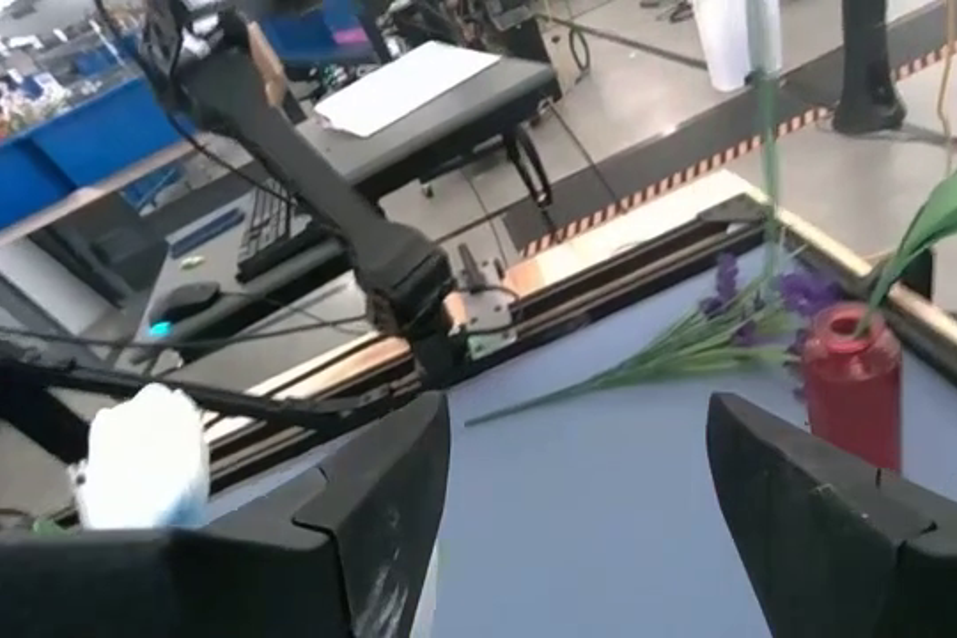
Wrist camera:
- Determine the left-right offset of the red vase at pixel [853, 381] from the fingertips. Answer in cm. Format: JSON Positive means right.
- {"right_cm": 16.5}
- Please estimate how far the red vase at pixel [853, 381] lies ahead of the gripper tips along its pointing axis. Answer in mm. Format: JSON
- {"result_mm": 182}
